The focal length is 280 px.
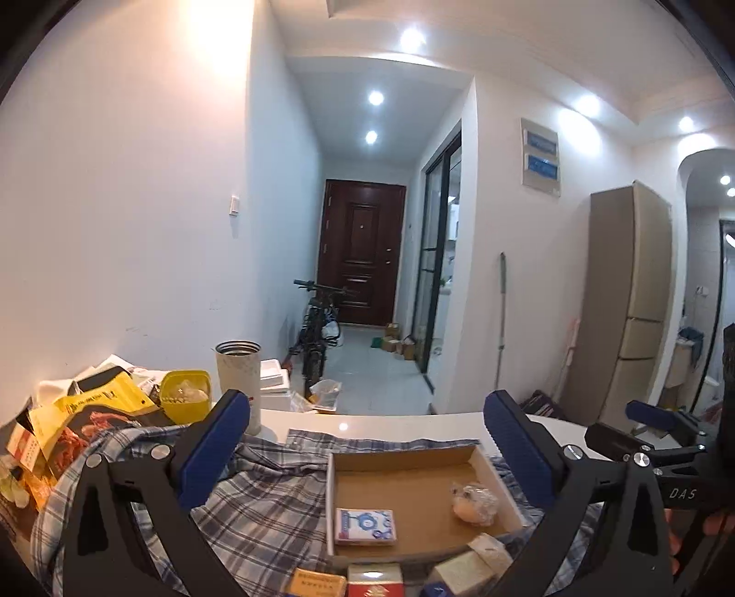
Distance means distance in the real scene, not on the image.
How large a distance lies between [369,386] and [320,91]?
2.56m

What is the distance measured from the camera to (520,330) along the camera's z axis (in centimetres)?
157.0

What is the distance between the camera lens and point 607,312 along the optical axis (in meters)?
1.30

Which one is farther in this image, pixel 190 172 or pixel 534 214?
pixel 534 214

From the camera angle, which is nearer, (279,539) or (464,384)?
(279,539)

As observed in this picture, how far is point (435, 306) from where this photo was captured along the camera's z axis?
2.62 metres

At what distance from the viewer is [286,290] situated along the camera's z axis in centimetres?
249.9

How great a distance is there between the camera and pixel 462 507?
0.28m

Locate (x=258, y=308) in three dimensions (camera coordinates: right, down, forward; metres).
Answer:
(-0.714, -0.009, 1.770)

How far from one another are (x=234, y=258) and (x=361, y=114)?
1972 millimetres

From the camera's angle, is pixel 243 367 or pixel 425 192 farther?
pixel 425 192

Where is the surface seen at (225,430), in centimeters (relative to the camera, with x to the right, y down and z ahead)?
(-4.9, 4.2, 8.3)

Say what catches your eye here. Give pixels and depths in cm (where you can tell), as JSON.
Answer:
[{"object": "snack bags", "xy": [87, 422]}, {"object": "shallow cardboard box", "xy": [405, 457], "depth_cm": 39.2}, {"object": "plaid shirt", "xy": [257, 500], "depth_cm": 30.0}, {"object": "clear-wrapped packet", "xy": [474, 502]}, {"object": "blue-and-white tissue pack", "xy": [364, 526], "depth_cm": 26.5}, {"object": "white table", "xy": [413, 419], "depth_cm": 57.9}]

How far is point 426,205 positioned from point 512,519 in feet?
10.42

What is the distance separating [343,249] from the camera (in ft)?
13.43

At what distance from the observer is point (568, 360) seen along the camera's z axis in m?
1.59

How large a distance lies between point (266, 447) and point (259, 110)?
1.57 m

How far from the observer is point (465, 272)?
1.58 m
